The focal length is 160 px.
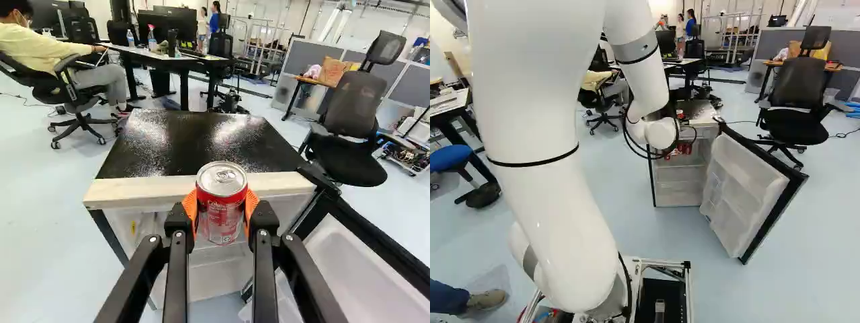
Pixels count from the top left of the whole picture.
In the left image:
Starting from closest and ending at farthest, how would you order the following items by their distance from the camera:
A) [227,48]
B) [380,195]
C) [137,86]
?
[380,195], [227,48], [137,86]

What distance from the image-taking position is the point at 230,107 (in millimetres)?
2345

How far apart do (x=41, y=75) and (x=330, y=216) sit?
209.7 cm

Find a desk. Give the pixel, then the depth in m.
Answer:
(177, 61), 1.519 m

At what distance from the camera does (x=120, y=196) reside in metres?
0.25

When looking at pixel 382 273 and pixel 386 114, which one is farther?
pixel 386 114

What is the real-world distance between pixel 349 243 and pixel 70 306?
3.657 ft

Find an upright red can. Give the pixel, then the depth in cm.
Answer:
[224, 209], 17.3 cm

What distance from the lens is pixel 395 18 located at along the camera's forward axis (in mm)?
4543

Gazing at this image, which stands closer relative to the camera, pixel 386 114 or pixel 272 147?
pixel 272 147

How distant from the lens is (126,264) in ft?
1.25

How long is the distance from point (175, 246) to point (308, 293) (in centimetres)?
8.7

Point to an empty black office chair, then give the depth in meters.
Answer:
[353, 128], 1.265 meters

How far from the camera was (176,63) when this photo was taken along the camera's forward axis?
1526 mm

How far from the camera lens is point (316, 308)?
8.0cm

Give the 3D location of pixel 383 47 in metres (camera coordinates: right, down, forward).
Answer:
(1.068, -0.787, 1.008)

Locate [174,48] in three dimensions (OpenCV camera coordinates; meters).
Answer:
(-0.491, -1.249, 1.674)

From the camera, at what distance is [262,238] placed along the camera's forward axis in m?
0.12

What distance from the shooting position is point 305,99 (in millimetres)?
3069

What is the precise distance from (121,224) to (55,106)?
299.9cm
